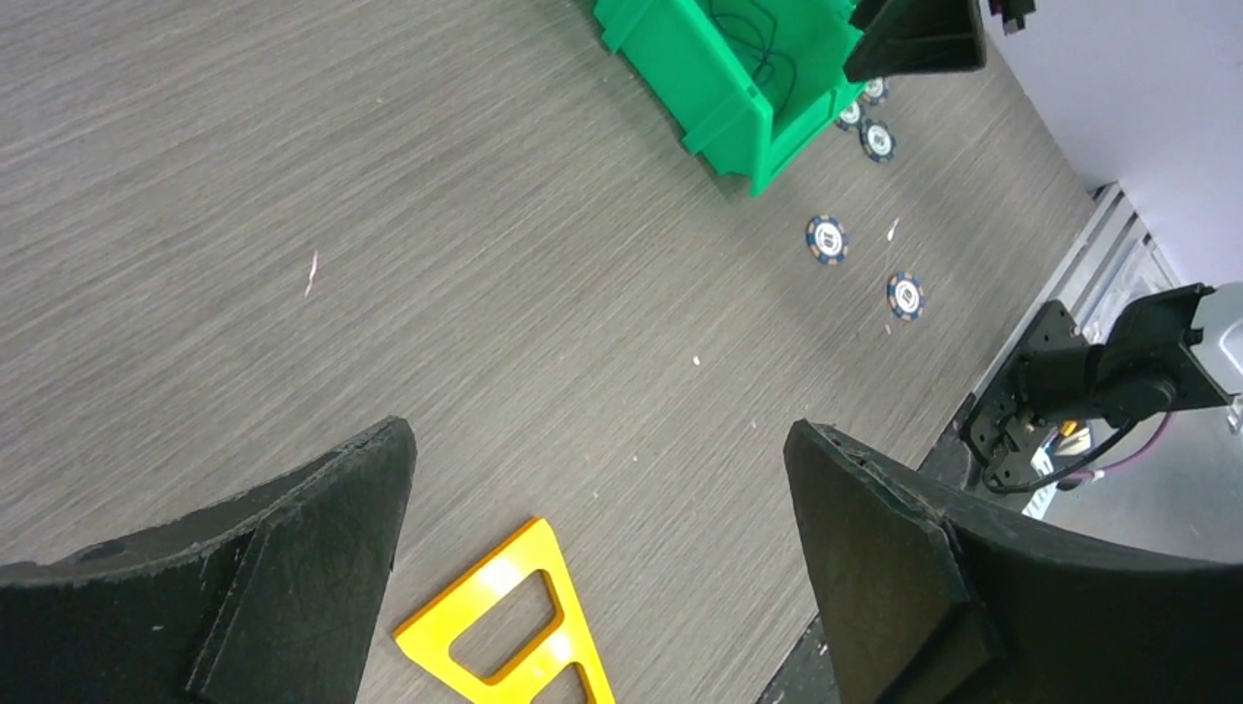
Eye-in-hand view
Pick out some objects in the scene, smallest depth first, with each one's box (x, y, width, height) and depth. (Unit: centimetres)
1. yellow plastic frame: [394, 518, 220, 186], 32.0 cm
2. green plastic bin: [595, 0, 268, 195], 39.0 cm
3. black cable: [708, 0, 89, 119], 48.8 cm
4. poker chip: [806, 216, 43, 49], 50.0 cm
5. poker chip: [887, 271, 39, 50], 52.7 cm
6. poker chip: [859, 119, 37, 44], 54.4 cm

